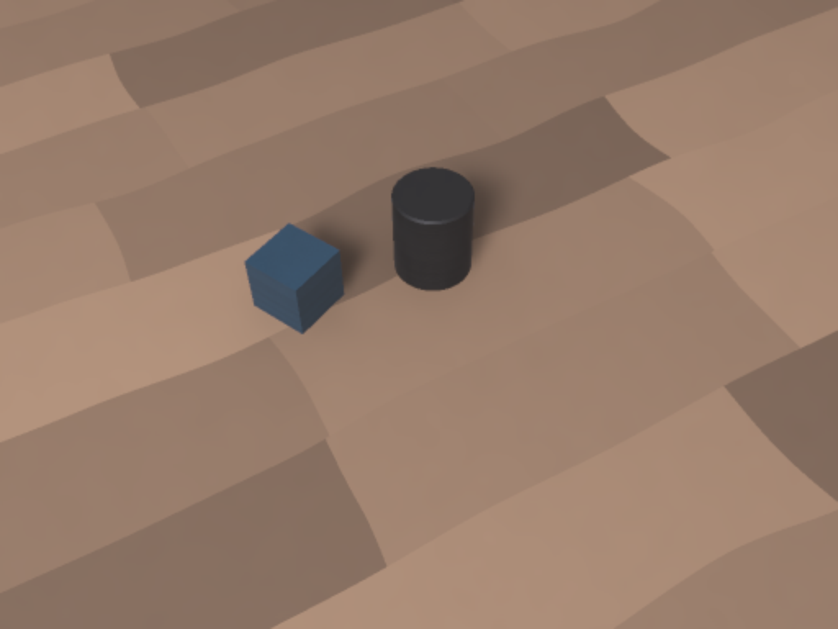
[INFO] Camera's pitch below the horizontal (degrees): 50°
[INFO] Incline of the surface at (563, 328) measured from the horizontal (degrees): 0°
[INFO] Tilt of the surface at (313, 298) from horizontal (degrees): 90°
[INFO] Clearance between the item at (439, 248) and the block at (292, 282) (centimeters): 2.4 cm
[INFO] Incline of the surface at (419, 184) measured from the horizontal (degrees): 0°
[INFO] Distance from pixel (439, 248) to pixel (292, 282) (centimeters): 5.9 cm
